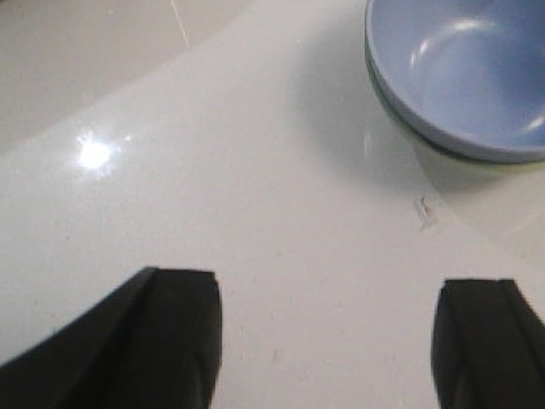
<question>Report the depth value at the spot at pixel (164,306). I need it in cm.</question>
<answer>About 10.7 cm</answer>
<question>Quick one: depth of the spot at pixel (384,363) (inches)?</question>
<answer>About 12.8 in</answer>
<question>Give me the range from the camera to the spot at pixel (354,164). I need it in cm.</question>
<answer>About 36.1 cm</answer>
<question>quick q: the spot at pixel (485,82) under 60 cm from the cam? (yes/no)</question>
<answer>Yes</answer>
